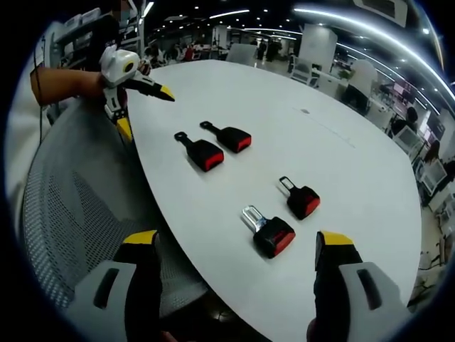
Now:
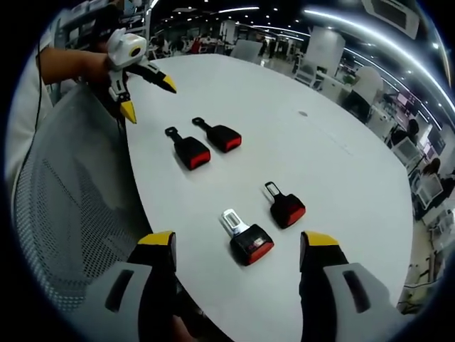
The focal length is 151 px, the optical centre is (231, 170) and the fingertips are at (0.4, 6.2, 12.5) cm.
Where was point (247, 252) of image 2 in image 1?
[273, 243]
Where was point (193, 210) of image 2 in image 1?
[212, 209]
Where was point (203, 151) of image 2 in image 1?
[216, 152]
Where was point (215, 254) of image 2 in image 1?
[238, 249]
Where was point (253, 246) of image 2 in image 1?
[277, 237]
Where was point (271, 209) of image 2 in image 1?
[288, 202]
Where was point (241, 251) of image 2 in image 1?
[266, 243]
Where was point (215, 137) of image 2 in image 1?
[225, 139]
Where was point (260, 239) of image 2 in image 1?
[283, 230]
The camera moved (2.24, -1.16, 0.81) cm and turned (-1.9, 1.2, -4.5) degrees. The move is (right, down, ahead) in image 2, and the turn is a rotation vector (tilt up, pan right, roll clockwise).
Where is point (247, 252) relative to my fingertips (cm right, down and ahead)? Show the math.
Match in image 1: (273, 243)
Lens distortion: too large to triangulate
Depth by eye ≈ 18.0 cm
Right of the camera ≈ 2.1 cm
Down from the camera ≈ 10.8 cm
From the fingertips = (right, down, depth) - fingertips = (2.1, 10.8, 18.0) - (0.4, 6.2, 12.5) = (1.7, 4.6, 5.5) cm
Is that point where the fingertips would close? no
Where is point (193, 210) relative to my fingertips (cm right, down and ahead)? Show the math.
Match in image 1: (212, 209)
Lens distortion: too large to triangulate
Depth by eye ≈ 23.8 cm
Right of the camera ≈ -6.4 cm
Down from the camera ≈ 6.5 cm
From the fingertips = (right, down, depth) - fingertips = (-6.4, 6.5, 23.8) - (0.4, 6.2, 12.5) = (-6.8, 0.3, 11.3) cm
Is that point where the fingertips would close? no
